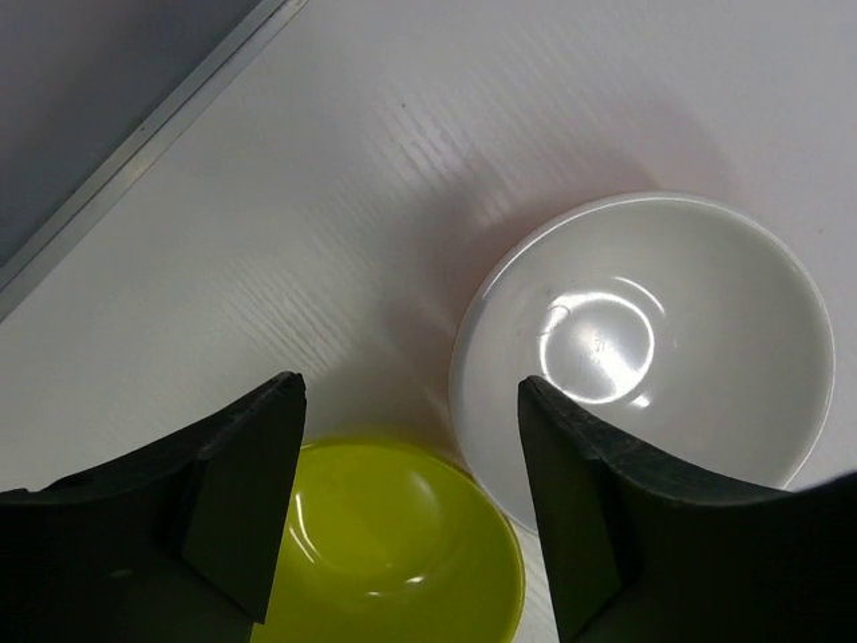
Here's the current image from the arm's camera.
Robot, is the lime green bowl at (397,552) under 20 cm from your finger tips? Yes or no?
Yes.
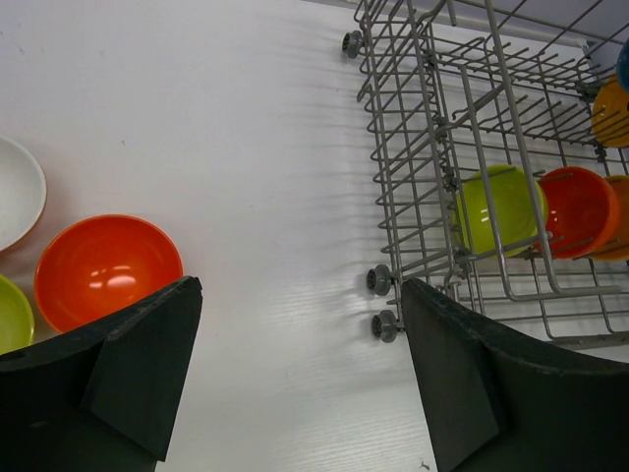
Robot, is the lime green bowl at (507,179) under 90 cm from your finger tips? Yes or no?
Yes.
